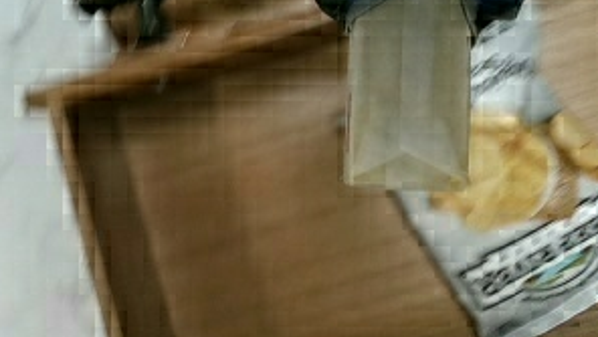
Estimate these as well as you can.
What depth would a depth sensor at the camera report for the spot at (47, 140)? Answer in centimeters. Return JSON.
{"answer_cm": 45.5}
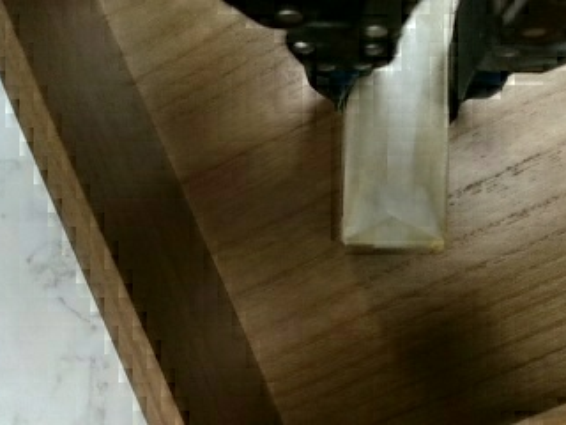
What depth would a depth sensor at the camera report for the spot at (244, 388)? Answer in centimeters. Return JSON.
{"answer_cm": 18.8}
